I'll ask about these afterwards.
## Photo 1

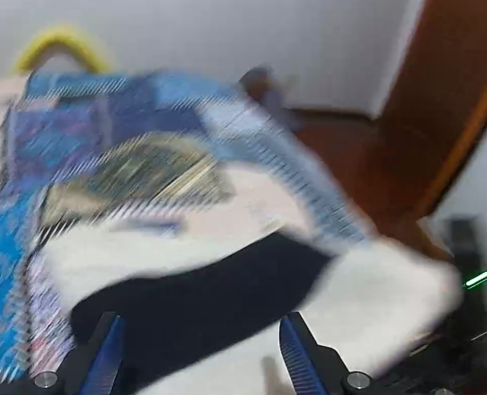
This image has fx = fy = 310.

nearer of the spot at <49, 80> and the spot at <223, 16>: spot at <49, 80>
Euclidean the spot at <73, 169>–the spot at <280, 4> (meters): 1.50
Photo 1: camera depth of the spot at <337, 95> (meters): 2.10
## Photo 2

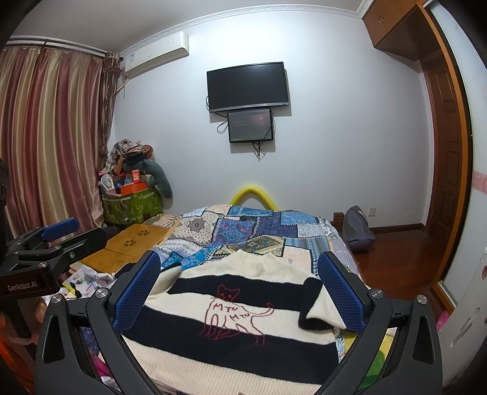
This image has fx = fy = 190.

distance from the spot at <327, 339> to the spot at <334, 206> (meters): 1.64
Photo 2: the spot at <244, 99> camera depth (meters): 1.50
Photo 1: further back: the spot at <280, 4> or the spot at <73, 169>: spot at <280, 4>
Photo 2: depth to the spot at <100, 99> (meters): 1.56
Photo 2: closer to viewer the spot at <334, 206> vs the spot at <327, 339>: spot at <327, 339>
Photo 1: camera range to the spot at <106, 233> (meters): 0.28
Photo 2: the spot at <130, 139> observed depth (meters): 1.92
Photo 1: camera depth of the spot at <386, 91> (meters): 2.16
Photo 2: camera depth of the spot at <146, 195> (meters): 1.74
